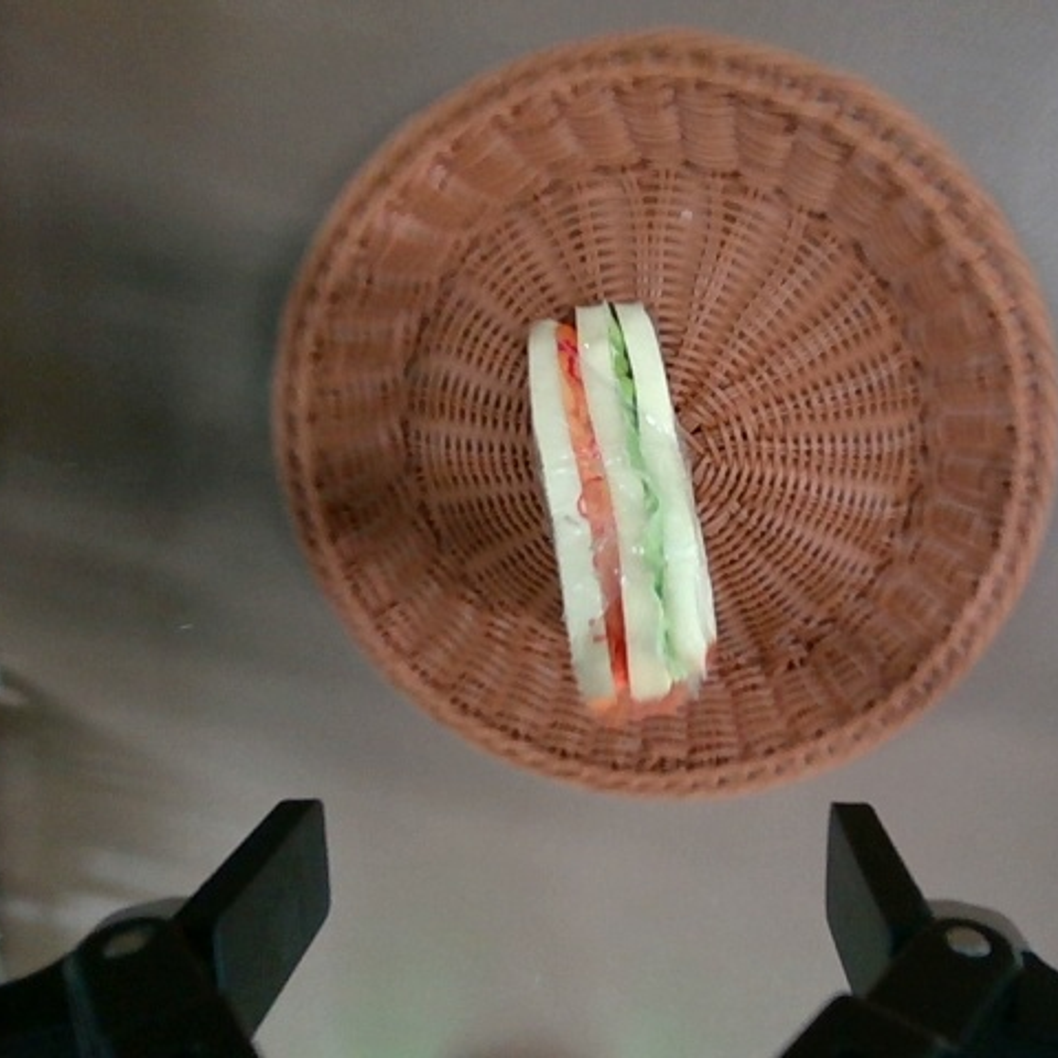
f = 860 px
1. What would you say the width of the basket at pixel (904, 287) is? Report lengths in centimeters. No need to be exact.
~29 cm.
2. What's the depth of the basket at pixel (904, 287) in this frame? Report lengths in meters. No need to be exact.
~0.32 m.
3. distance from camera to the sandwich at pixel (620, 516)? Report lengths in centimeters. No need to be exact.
~28 cm.
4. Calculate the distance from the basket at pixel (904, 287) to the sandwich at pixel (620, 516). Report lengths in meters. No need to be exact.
~0.14 m.
